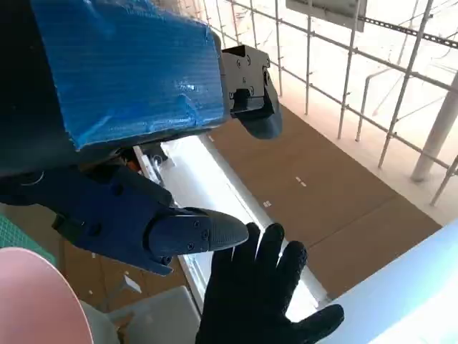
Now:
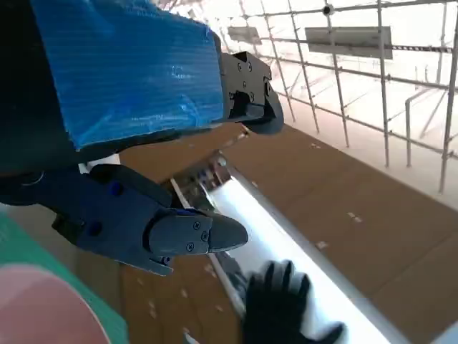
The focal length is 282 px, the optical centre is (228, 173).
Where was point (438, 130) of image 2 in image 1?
[388, 111]
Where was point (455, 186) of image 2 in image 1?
[392, 164]
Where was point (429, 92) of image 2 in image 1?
[389, 72]
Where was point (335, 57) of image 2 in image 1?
[310, 20]
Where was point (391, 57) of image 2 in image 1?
[362, 30]
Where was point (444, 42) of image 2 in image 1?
[412, 24]
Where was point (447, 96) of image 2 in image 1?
[403, 79]
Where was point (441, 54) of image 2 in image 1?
[406, 35]
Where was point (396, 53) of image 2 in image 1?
[367, 26]
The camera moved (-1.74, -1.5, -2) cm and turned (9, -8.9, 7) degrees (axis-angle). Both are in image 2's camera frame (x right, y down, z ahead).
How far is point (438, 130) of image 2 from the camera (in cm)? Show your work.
Same point in image 1: (388, 111)
Lens distortion: small
Corrected for the turn = (388, 111) rotated by (-9, 8.9, -7) degrees = (439, 129)
Parallax in x = 439 - 438 = 1 px, too small to triangulate
Depth ≈ 258.1 cm
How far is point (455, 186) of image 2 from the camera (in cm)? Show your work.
Same point in image 1: (392, 164)
Lens distortion: small
Corrected for the turn = (392, 164) rotated by (-9, 8.9, -7) degrees = (457, 185)
Parallax in x = 457 - 455 = 2 px, too small to triangulate
Depth ≈ 238.5 cm
